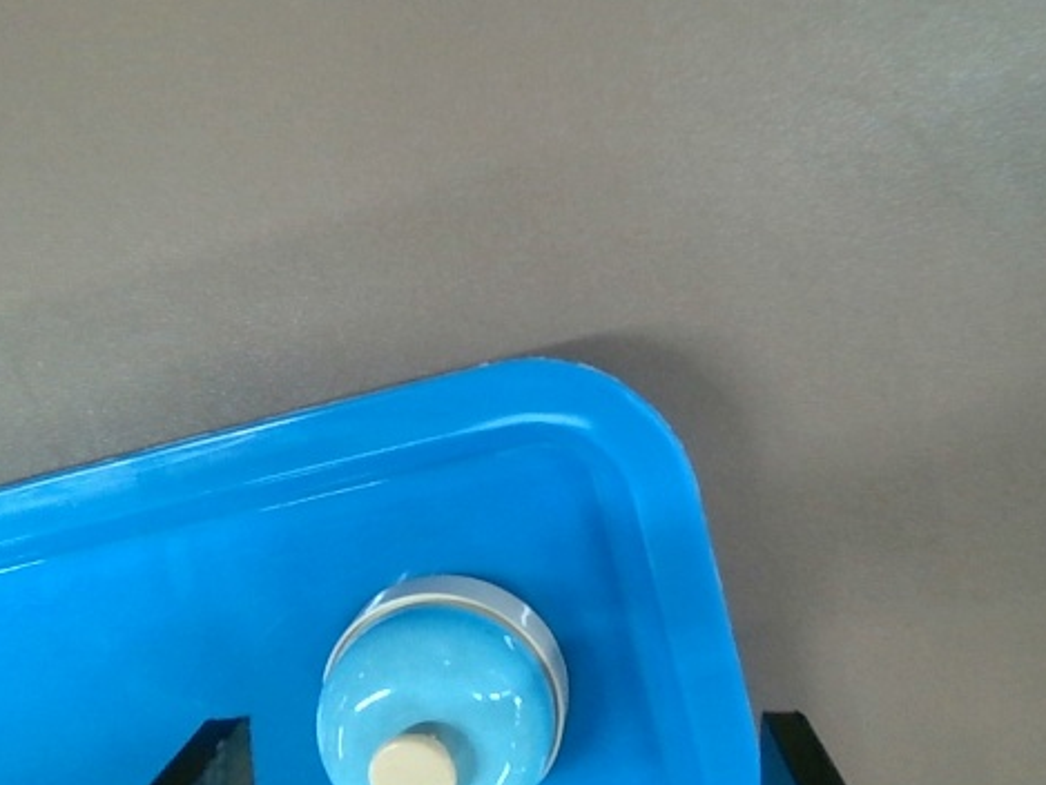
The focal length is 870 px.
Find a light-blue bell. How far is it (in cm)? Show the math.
Position in the image: (440, 699)
Endpoints: (342, 634), (538, 781)
Apparent size = √((538 - 342)² + (781 - 634)²) = 245 px
Actual size ≈ 6.0 cm
Depth = focal length × actual size / apparent size = 870 × 6.0 / 245 = 21.3 cm
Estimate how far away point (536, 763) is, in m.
0.205
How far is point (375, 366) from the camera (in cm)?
22.3
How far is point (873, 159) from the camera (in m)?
0.203
